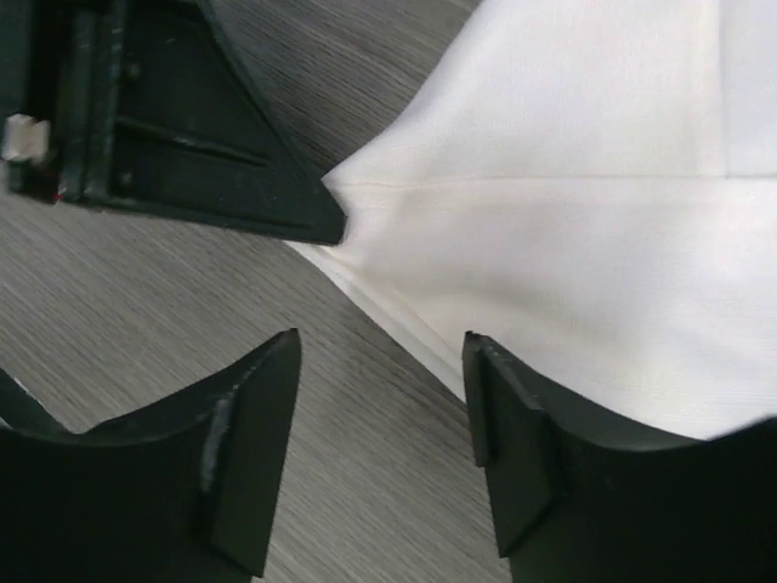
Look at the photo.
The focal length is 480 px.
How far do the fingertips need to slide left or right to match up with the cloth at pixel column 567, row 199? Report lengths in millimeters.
right 67 mm
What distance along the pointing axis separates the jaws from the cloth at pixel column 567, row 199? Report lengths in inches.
2.2 in
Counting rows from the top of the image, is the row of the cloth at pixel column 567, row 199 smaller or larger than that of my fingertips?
smaller
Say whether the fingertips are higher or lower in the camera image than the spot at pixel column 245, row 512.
higher
